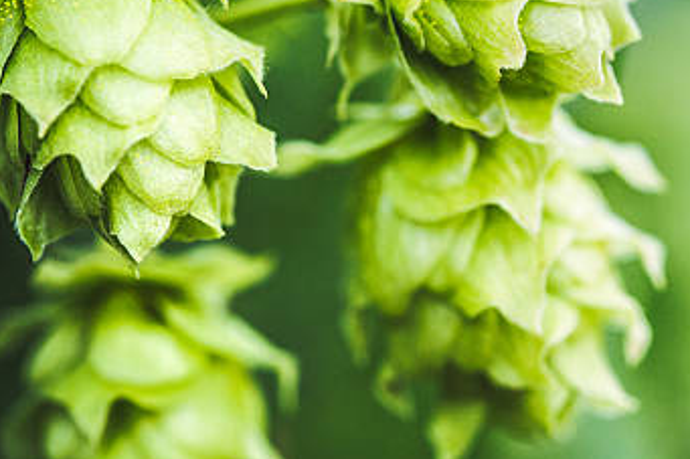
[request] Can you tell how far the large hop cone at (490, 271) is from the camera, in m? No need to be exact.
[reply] ~0.17 m
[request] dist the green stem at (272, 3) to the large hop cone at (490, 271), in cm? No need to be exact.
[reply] ~3 cm
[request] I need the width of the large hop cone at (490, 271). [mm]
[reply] ~34 mm
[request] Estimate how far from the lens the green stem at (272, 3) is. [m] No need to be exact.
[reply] ~0.17 m
